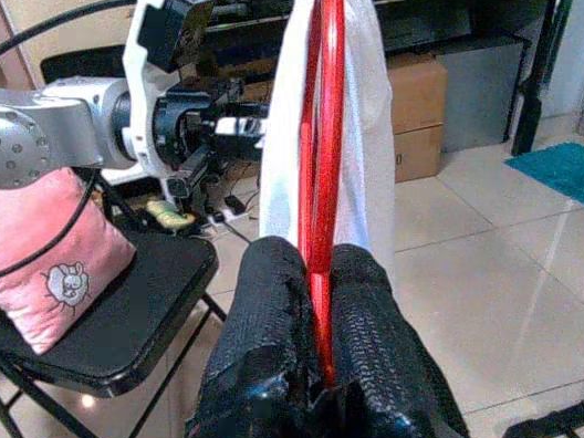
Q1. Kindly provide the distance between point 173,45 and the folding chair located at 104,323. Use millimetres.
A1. Approximately 688 millimeters

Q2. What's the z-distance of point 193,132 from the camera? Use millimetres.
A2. Approximately 271 millimeters

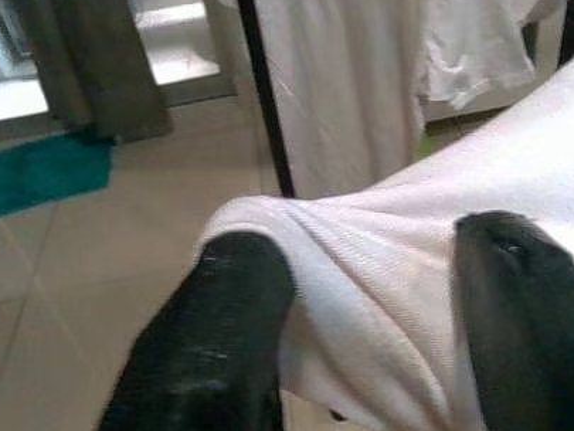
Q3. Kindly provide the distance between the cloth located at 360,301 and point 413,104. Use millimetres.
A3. Approximately 619 millimeters

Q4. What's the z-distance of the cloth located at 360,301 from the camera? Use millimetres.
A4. Approximately 104 millimeters

